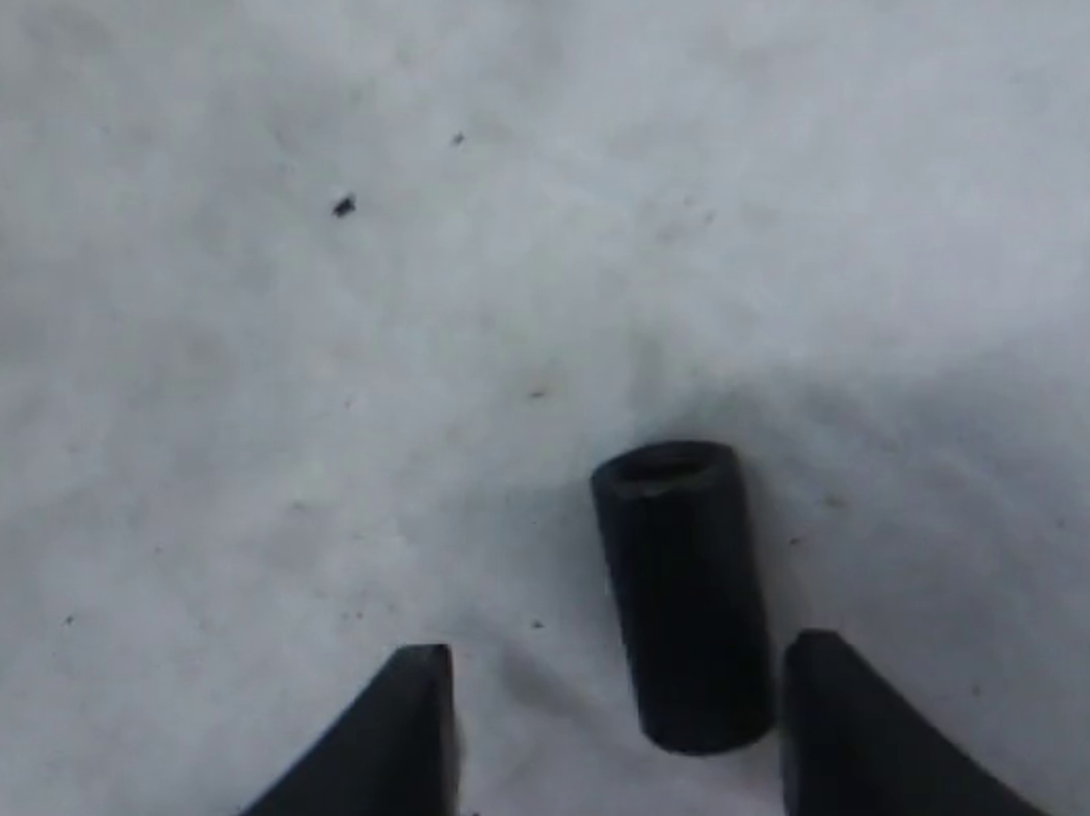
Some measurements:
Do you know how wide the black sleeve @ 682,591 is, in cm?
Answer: 1.8 centimeters.
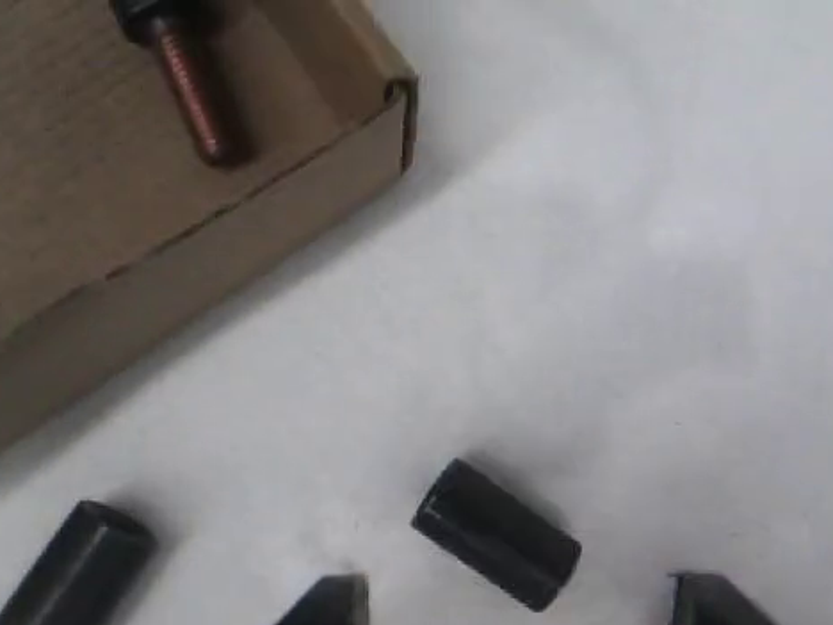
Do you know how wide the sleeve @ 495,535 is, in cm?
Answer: 1.8 centimeters.
